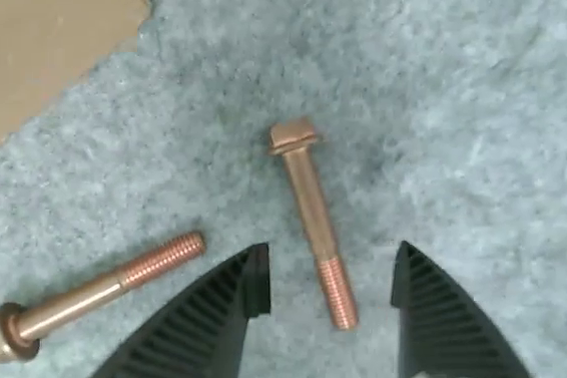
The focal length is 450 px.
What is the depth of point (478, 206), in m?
0.167
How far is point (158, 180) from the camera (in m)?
0.160
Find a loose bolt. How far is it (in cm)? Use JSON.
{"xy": [313, 216], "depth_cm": 15.4}
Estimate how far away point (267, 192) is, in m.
0.162
